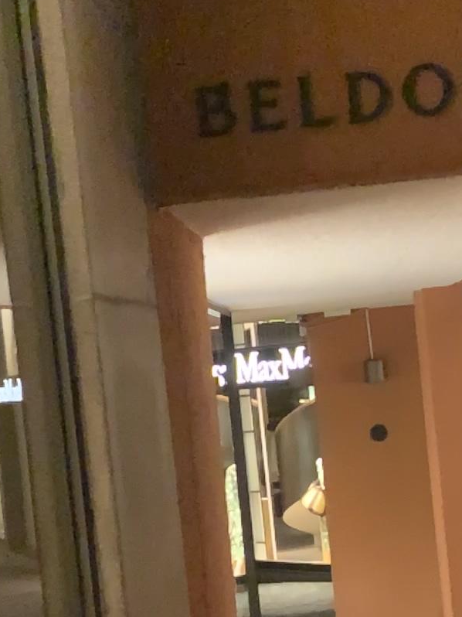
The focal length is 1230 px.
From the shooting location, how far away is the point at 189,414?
2.44 meters

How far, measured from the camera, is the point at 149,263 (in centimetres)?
241

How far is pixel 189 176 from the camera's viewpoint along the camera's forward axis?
93.5 inches

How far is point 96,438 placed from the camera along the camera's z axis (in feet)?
6.13

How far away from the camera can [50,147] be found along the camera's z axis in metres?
1.86

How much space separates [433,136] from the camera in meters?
2.34

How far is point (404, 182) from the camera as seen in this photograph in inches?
94.3

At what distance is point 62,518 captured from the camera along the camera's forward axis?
183cm
